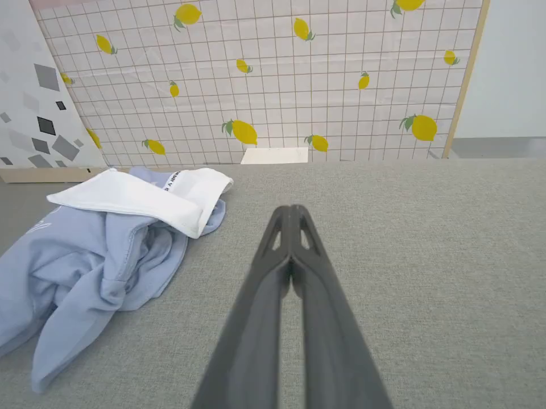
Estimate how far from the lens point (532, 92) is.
913 mm
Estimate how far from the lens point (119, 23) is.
760 mm
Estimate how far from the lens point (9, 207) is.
1095 mm
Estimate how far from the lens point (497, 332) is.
201 mm
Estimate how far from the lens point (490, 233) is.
276 mm
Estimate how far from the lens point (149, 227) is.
295 mm
